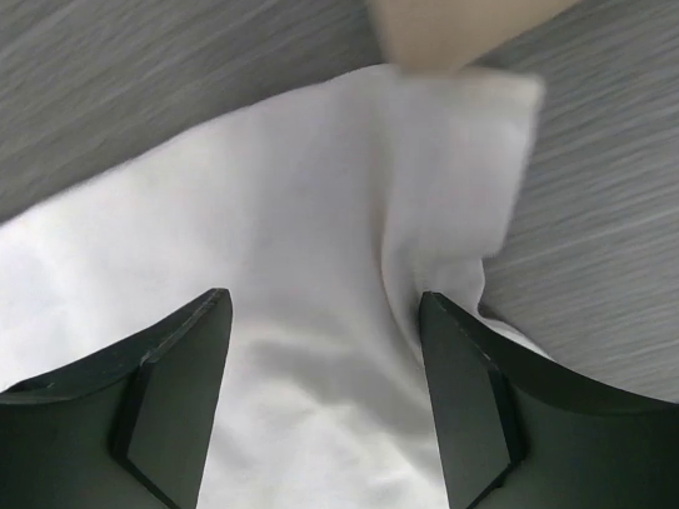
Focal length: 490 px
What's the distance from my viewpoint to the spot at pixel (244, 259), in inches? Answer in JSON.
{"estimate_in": 6.4}
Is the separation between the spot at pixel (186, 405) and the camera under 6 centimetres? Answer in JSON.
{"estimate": false}
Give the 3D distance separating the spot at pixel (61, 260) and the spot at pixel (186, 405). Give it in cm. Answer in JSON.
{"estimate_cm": 10.0}
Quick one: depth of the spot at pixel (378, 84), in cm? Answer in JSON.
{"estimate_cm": 14.0}
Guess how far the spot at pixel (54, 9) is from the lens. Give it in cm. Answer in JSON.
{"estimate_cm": 15.6}
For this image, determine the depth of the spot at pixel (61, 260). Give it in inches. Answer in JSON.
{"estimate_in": 6.9}
